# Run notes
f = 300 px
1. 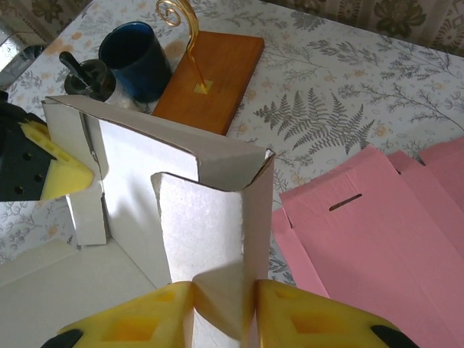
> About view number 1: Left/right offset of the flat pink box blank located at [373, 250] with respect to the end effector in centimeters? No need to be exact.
16 right
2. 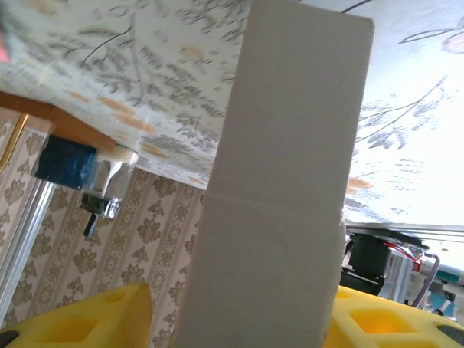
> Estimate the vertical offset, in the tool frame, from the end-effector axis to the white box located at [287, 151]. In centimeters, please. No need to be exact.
5 up
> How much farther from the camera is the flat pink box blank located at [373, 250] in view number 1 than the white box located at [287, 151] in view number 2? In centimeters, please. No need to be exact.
25
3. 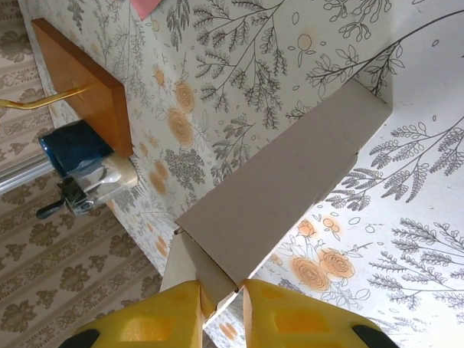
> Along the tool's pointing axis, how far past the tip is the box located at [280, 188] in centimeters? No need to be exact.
3
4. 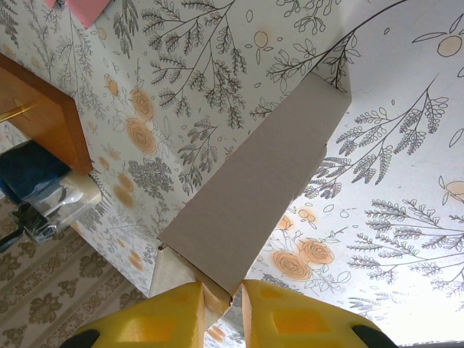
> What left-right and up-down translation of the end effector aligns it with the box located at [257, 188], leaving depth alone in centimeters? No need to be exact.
1 right; 2 up
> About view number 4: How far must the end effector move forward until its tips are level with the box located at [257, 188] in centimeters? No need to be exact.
3
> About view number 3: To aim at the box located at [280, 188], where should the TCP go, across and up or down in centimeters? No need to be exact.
2 right; 2 up
